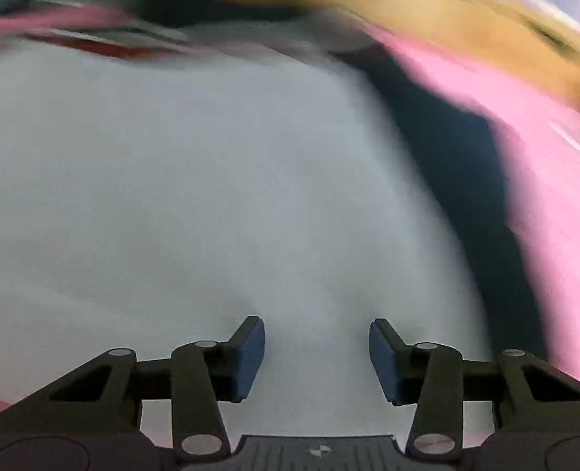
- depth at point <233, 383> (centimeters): 9.3
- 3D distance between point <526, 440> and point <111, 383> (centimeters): 7.9
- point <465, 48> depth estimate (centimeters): 35.8
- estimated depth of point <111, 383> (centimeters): 7.5
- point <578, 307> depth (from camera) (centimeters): 23.0
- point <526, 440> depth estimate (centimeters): 5.0
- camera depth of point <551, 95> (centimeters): 36.4
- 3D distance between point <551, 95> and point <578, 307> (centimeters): 26.4
